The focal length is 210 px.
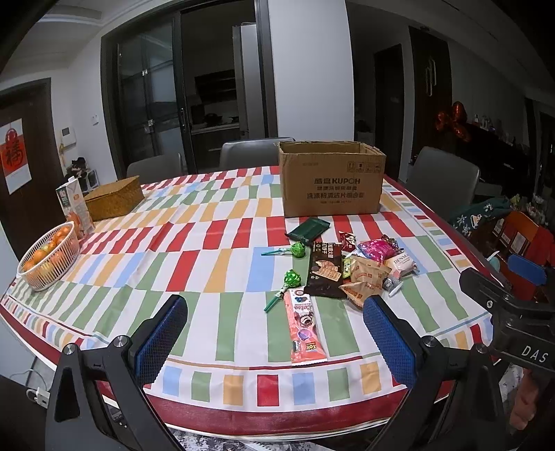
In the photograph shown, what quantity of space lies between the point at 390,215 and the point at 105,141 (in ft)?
7.369

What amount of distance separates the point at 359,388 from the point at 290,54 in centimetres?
172.4

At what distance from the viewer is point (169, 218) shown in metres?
0.531

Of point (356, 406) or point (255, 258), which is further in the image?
point (255, 258)

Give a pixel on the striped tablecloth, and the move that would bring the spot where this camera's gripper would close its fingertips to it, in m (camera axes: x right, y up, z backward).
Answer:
(194, 250), offset (-0.158, 0.007, -0.271)

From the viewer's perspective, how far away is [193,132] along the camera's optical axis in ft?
10.187

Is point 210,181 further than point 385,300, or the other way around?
point 210,181

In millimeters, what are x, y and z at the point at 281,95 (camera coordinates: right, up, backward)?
(45, 1006, -1290)

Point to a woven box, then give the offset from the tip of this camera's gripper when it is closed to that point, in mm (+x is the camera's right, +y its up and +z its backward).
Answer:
[114, 201], offset (-536, 150, -431)

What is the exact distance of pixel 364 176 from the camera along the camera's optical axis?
1.374 feet

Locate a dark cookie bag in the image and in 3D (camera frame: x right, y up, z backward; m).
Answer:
(326, 271), at (0.078, -0.053, -0.311)

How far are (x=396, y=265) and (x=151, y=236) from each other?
524 millimetres

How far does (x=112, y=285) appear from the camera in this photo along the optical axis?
319 mm

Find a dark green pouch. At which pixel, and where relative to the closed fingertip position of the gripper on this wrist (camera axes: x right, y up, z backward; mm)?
[308, 231], offset (66, 44, -286)

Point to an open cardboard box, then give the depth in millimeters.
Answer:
(331, 182), 430 millimeters

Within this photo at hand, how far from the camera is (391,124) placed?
256.7 centimetres

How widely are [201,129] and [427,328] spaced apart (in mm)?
3775

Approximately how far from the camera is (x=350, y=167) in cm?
40.9

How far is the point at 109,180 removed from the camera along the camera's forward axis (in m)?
1.600

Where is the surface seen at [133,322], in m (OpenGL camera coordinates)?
(-0.214, -0.131, -0.252)

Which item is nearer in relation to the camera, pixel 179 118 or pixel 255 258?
pixel 255 258

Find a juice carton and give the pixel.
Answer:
(75, 208)

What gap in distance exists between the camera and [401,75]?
6.111 feet
